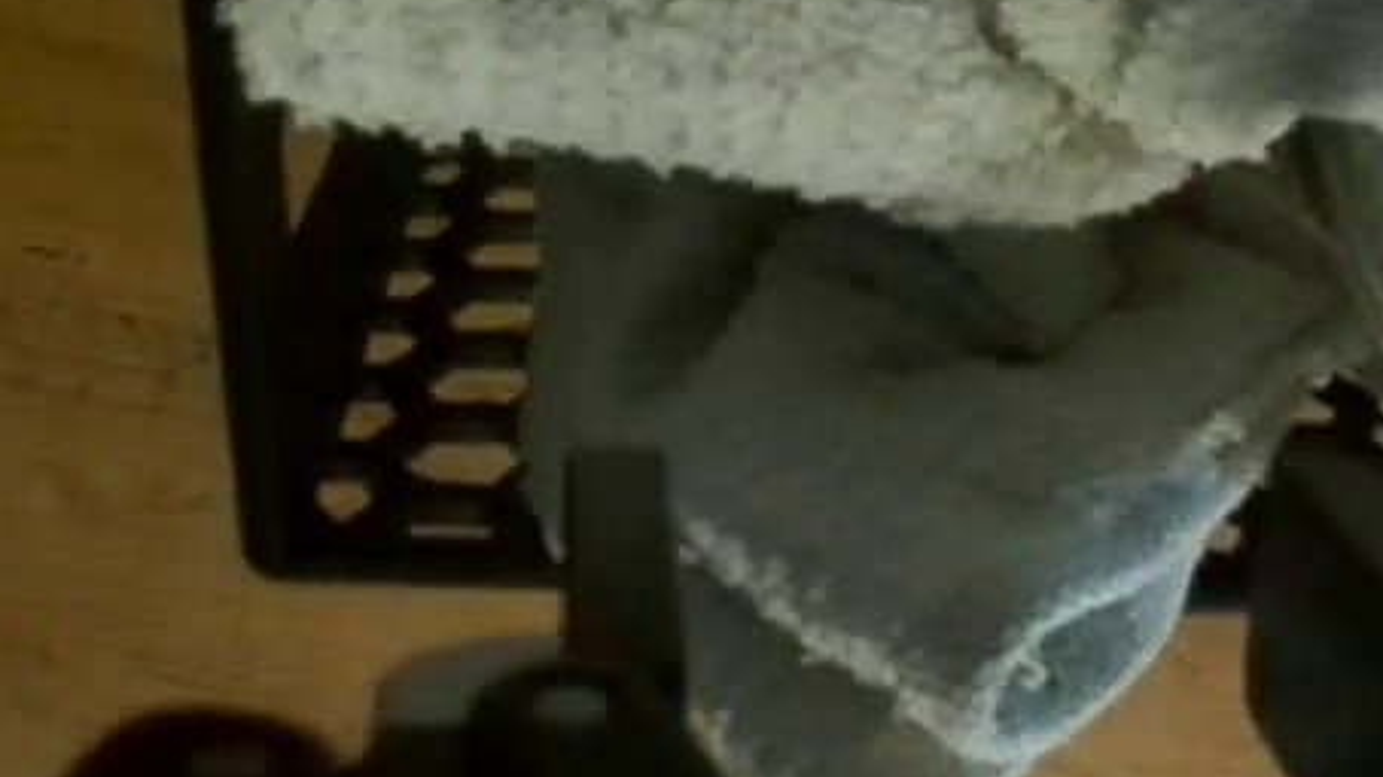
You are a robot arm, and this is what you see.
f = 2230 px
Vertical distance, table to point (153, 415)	0mm
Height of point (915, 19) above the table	154mm
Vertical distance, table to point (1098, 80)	157mm
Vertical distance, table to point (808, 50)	154mm
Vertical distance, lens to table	324mm
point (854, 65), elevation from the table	154mm
